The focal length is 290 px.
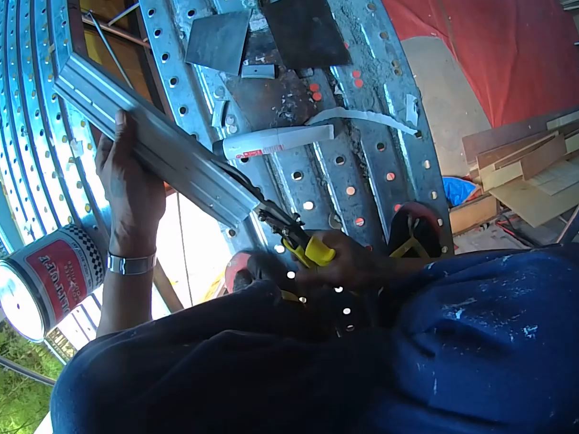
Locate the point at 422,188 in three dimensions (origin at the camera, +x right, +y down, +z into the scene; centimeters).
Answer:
(21.7, -4.8, 44.3)

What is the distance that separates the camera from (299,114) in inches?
16.56

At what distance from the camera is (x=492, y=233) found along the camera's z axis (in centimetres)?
296.3

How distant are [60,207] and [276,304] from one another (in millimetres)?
524

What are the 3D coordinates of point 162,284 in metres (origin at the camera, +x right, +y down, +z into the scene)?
(-0.262, 0.136, 0.550)

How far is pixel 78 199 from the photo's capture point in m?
0.50

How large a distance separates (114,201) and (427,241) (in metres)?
0.44

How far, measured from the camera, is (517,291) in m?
0.11

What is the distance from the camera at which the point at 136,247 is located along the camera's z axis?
25.8 centimetres

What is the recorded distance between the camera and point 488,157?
2745mm

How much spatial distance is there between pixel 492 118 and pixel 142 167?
11.849 feet

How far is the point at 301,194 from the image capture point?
457 mm

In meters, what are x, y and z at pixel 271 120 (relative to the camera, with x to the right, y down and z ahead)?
(-0.028, -0.147, 0.427)

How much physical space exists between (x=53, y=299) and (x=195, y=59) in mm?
465

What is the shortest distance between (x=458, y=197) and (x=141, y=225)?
11.216 feet

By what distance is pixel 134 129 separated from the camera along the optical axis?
252mm

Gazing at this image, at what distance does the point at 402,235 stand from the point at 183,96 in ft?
1.37

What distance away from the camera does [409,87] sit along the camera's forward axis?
39.9cm
